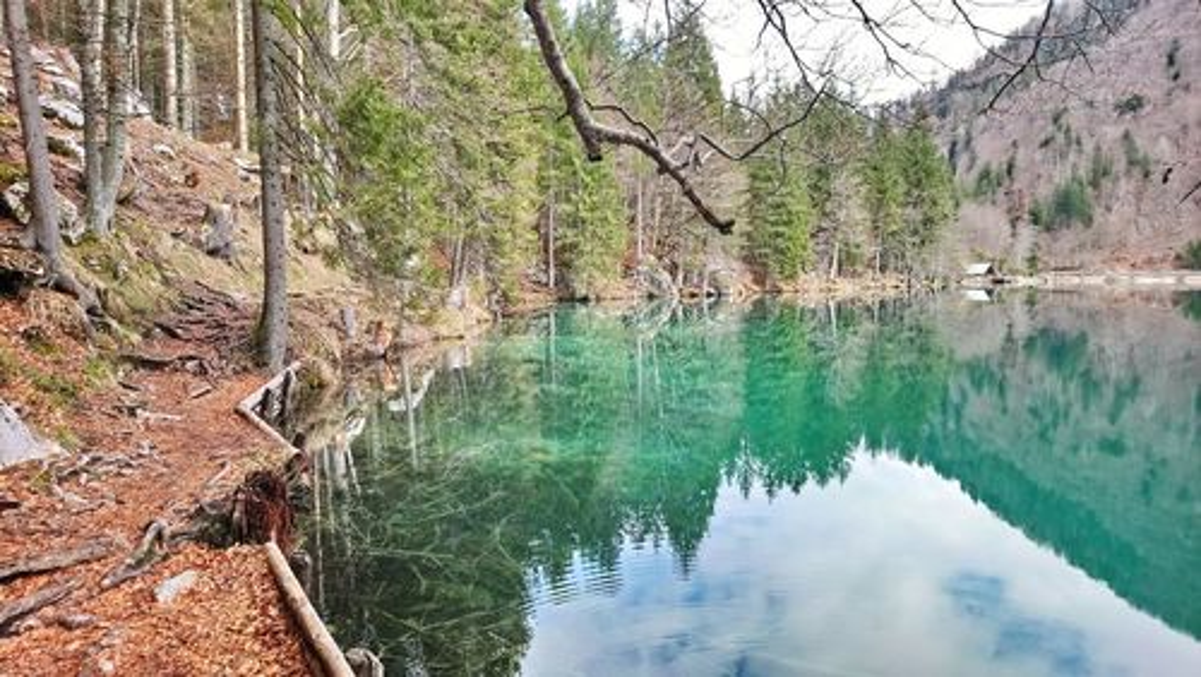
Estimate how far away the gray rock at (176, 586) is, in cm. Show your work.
Edge pixels: (155, 601), (197, 571)
Actual size ≈ 35.1 cm
Apparent size = √((197 - 155)² + (601 - 571)²) = 52 px
Focal length ≈ 820 px
Distance = focal length × actual size / apparent size = 820 × 35.1 / 52 = 553.5 cm
